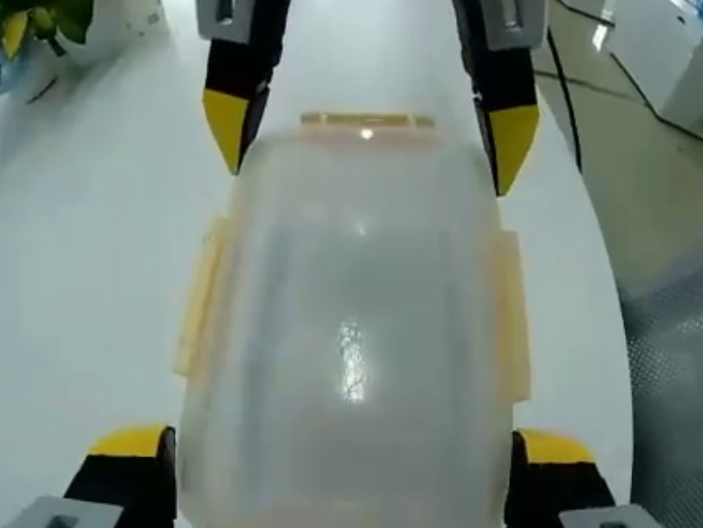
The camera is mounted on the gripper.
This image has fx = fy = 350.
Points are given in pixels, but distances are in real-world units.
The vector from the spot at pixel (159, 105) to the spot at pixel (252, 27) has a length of 0.25 m.
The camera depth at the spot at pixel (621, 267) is 0.20 m.
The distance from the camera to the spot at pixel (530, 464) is 0.08 m.
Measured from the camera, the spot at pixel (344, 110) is 0.26 m away.
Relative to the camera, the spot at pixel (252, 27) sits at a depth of 0.10 m.
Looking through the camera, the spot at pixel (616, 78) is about 1.54 m away.
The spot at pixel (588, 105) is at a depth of 1.41 m.
